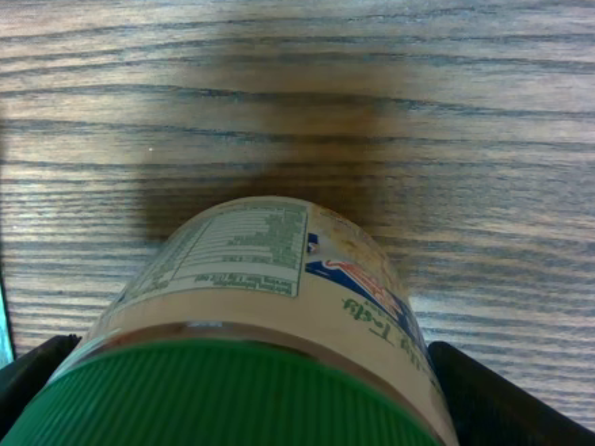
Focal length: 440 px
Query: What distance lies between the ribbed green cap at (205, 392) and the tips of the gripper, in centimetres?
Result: about 4.2 cm
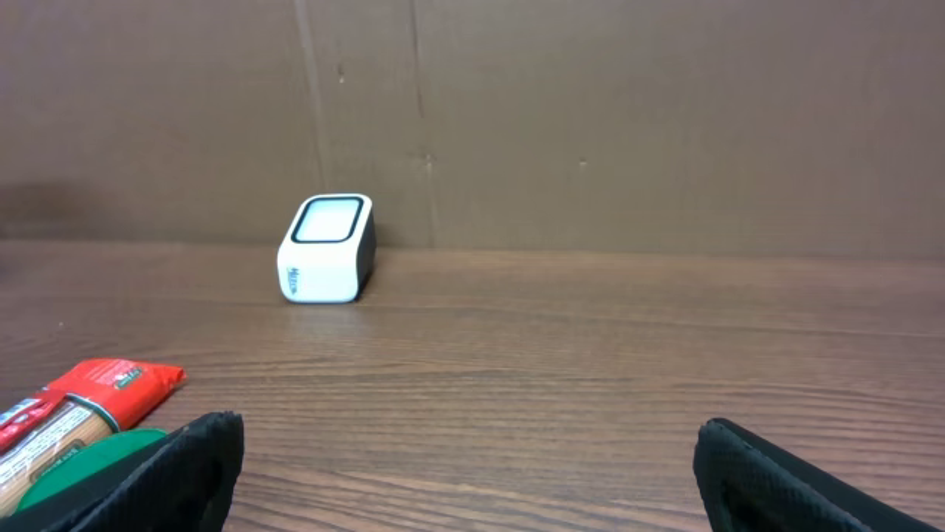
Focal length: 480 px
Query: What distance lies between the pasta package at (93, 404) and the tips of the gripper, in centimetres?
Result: about 37.1 cm
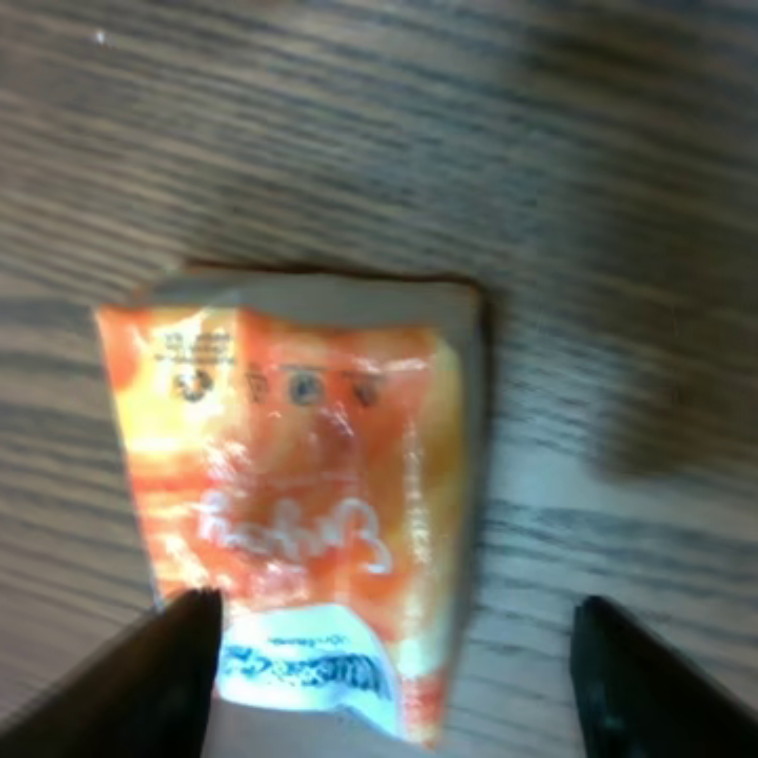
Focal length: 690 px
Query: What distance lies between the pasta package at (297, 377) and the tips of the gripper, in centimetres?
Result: about 3.7 cm
